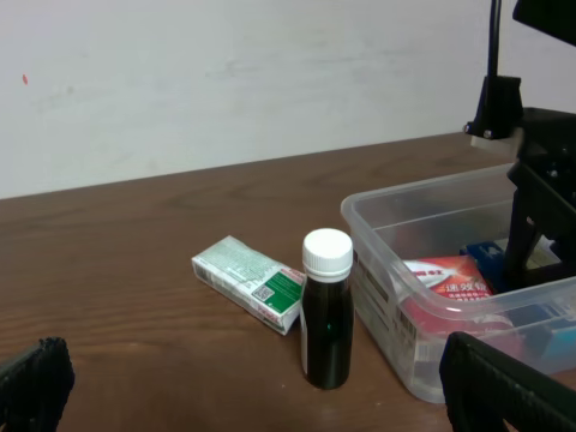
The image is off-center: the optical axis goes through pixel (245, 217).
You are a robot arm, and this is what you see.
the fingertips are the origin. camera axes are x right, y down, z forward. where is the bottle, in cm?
5.1, 2.6, 14.4
